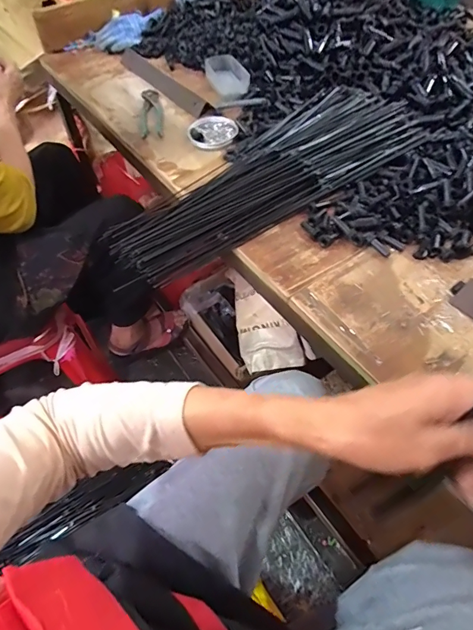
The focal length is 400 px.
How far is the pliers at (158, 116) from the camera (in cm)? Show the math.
Opposite edges: (154, 89), (157, 136)
Real size across the line of sight ≈ 9.3 cm
Size in the image = √((157 − 154)² + (136 − 89)²) = 47 px
Depth = focal length × real size ÷ size in the image = 400 × 9.3 ÷ 47 = 79.1 cm
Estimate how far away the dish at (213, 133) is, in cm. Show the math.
Opposite edges: (187, 132), (239, 132)
Real size across the line of sight ≈ 9.7 cm
Size in the image = 239 − 187 = 52 px
Depth = focal length × real size ÷ size in the image = 400 × 9.7 ÷ 52 = 74.6 cm
